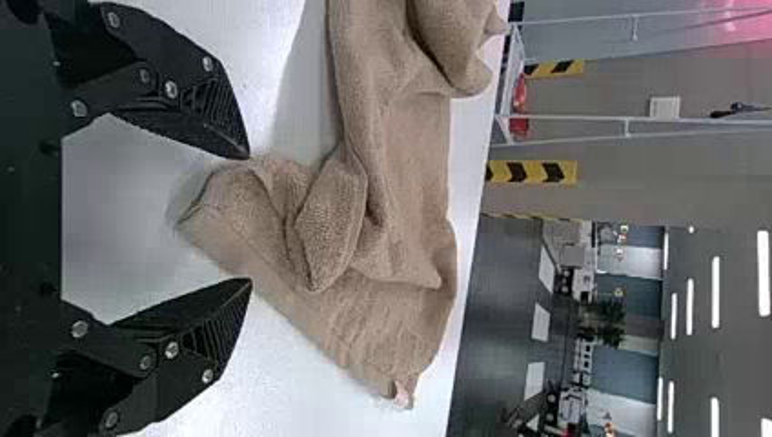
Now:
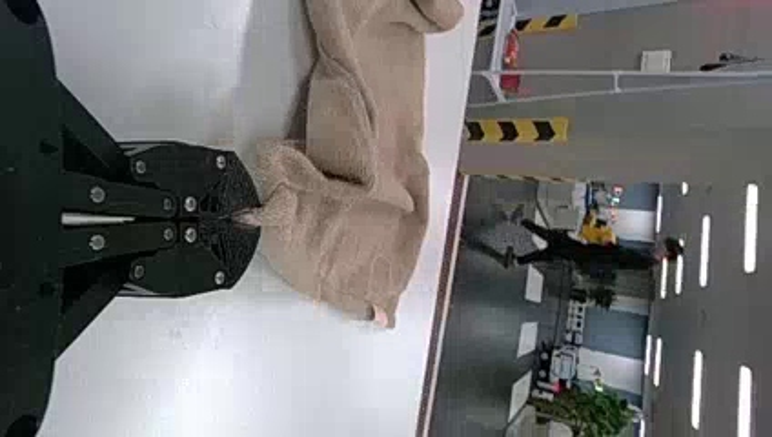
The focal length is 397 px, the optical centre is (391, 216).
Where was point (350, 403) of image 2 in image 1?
out of view
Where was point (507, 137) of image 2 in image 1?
[515, 178]
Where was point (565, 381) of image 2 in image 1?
[574, 426]
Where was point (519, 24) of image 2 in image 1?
[528, 69]
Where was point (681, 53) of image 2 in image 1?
[691, 99]
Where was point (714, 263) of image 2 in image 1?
[726, 305]
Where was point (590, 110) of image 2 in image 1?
[600, 153]
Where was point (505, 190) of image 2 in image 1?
[509, 225]
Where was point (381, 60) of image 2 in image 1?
[410, 131]
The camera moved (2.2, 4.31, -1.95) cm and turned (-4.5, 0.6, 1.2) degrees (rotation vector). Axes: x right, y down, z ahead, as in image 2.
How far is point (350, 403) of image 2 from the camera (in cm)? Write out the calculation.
Same point in image 1: out of view, so can't triangulate
Depth by eye: about 41.1 cm
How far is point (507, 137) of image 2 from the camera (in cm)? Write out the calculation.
Same point in image 1: (515, 178)
Lens distortion: small
Without the rotation = (515, 178) rotated by (4.5, -0.6, -1.2) degrees = (511, 144)
Disparity in y = 144 - 137 = 7 px, too small to triangulate
Depth by eye: about 219.9 cm
